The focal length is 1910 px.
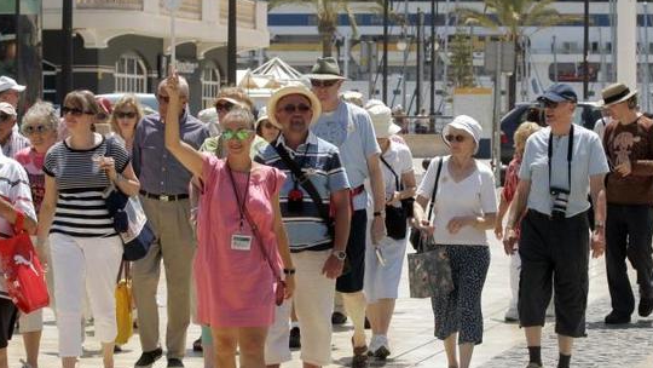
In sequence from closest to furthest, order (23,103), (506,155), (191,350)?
(191,350), (23,103), (506,155)

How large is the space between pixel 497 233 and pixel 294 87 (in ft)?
6.57

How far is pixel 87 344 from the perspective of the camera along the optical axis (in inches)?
519

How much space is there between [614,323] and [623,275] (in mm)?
365

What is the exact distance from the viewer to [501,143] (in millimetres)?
41986

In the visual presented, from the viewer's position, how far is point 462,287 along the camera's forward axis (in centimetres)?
1091

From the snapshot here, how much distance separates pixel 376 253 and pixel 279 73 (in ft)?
110

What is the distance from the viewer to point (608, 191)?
14405 mm

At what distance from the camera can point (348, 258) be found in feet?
34.8

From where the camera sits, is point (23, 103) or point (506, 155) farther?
point (506, 155)

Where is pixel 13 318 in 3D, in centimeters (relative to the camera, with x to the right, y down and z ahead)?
(-150, 65, 923)

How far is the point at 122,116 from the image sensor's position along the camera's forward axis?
478 inches

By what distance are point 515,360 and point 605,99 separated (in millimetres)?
2534

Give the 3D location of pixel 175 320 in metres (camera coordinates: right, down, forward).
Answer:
(-0.93, 0.84, 11.82)

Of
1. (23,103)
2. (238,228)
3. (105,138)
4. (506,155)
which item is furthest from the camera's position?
(506,155)

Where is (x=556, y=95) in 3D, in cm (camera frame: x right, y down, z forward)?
(134, -52, 1111)

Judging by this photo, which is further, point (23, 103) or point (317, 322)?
point (23, 103)

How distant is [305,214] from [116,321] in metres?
1.68

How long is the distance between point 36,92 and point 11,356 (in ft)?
57.5

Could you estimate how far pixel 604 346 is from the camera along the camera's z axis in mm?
12773

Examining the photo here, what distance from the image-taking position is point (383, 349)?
11935 mm

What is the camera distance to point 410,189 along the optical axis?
1251 cm

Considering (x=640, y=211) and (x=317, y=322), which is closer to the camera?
(x=317, y=322)
